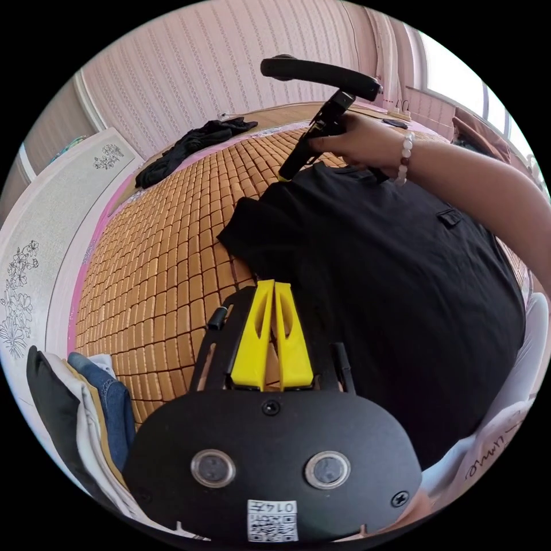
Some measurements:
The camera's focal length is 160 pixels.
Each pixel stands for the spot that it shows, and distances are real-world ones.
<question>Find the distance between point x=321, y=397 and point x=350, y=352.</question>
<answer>About 134 millimeters</answer>
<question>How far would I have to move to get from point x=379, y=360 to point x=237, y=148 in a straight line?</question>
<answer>About 729 millimeters</answer>
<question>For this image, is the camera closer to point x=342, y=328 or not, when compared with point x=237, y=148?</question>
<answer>Yes</answer>
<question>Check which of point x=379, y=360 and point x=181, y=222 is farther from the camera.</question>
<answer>Point x=181, y=222</answer>
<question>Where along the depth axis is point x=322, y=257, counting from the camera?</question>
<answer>About 214 millimeters</answer>
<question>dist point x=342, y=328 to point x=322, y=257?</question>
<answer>About 97 millimeters</answer>
